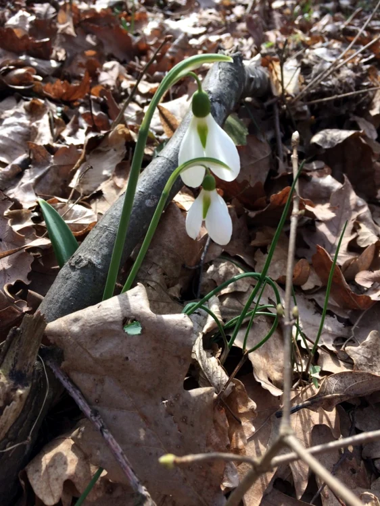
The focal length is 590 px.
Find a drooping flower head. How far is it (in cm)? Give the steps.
Position in the image: (207, 144)
Edges: (197, 91), (218, 177)
Size in pixels = sqrt((218 - 197)**2 + (177 - 91)**2) = 89 px
Actual size ~ 3.8 cm
Distance = focal length * actual size / size in pixels = 590 * 3.8 / 89 = 25.2 cm
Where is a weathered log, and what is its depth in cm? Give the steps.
Position in the image: (147, 196)
Edges: (48, 320), (247, 67)
Size in pixels = sqrt((247 - 48)**2 + (320 - 67)**2) = 322 px
Actual size ~ 17.4 cm
Distance = focal length * actual size / size in pixels = 590 * 17.4 / 322 = 31.9 cm
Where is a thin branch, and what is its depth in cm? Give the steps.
Position in the image: (288, 293)
Edges: (282, 433), (296, 131)
Size in pixels = sqrt((296 - 282)**2 + (433 - 131)**2) = 302 px
Actual size ~ 10.6 cm
Distance = focal length * actual size / size in pixels = 590 * 10.6 / 302 = 20.7 cm
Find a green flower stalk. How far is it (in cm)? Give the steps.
Position in the image: (139, 156)
Edges: (103, 297), (196, 54)
Size in pixels = sqrt((196 - 103)**2 + (297 - 54)**2) = 260 px
Actual size ~ 10.7 cm
Distance = focal length * actual size / size in pixels = 590 * 10.7 / 260 = 24.3 cm
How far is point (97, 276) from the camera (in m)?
0.30
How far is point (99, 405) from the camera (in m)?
0.26
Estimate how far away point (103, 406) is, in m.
0.26
